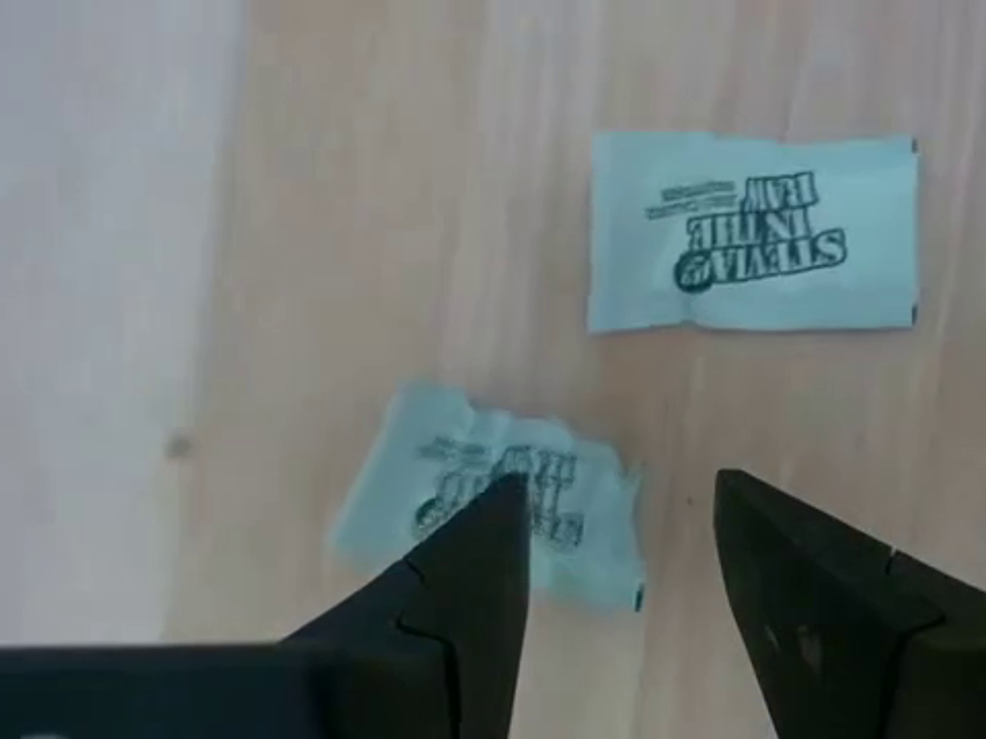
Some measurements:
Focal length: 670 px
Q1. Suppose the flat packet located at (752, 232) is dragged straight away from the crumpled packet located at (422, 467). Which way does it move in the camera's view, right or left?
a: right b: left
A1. a: right

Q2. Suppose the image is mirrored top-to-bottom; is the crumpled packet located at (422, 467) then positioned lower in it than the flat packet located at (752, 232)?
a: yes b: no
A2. b: no

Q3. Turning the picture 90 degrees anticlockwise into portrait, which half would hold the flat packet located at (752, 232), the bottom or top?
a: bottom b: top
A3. b: top

